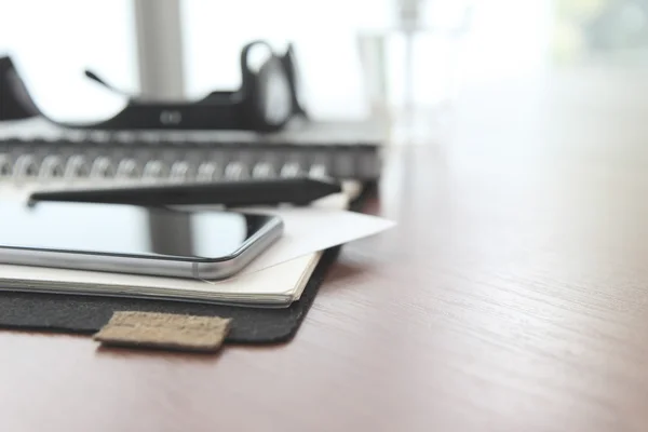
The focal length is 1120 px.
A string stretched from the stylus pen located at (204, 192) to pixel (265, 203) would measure 0.03 meters.
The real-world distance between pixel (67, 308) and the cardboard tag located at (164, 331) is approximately 0.04 meters.
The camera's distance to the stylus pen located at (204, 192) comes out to 0.52 meters.
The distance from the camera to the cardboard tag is 0.39 meters.
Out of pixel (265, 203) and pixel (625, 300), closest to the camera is pixel (625, 300).
